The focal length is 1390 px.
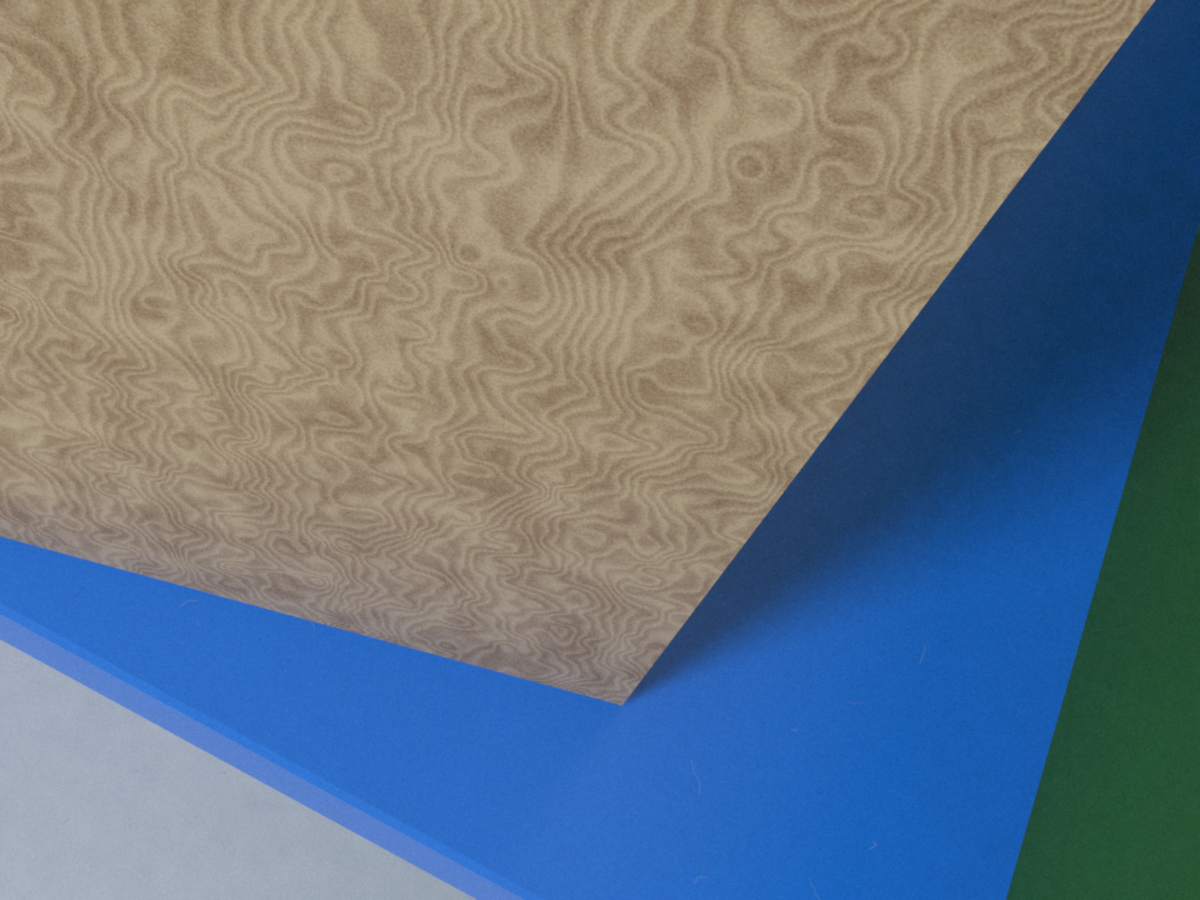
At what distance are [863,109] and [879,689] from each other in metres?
0.259

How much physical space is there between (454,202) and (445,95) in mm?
23

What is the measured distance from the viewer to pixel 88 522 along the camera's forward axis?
1.168 feet

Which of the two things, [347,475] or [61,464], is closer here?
[347,475]

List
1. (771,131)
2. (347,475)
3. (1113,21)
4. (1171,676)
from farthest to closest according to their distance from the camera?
(1171,676)
(347,475)
(771,131)
(1113,21)

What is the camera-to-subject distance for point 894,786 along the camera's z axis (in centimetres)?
40.0

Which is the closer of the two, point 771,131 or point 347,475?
point 771,131

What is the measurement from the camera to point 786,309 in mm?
228

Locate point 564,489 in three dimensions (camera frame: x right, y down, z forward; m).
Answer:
(-0.008, 0.008, 0.293)

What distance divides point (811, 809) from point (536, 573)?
0.120 metres

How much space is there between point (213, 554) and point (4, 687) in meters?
0.864

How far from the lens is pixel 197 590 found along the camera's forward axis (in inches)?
14.98

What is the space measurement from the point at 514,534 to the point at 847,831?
5.74 inches

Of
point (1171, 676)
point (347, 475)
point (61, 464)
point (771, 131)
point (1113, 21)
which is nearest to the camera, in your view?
point (1113, 21)

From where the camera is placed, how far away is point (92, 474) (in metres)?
0.331

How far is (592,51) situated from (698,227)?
0.120 ft

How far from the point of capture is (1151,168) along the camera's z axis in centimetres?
55.0

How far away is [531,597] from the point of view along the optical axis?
1.124 ft

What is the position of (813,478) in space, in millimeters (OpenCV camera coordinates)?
(68, 9, 444)

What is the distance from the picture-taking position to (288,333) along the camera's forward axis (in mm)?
263

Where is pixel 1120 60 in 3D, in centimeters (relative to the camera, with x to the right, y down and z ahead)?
(21.7, -16.2, 57.8)

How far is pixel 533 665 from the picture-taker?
0.380 metres
